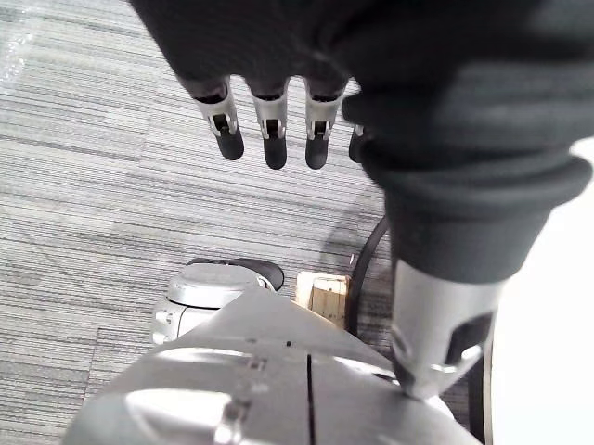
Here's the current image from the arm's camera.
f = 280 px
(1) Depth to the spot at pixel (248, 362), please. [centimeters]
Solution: 10.3 cm
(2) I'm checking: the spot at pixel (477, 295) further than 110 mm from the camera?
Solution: No
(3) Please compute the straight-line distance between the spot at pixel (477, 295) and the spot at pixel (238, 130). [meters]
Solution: 0.149 m
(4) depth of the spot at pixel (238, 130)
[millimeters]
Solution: 167 mm
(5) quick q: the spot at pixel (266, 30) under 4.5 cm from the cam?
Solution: No
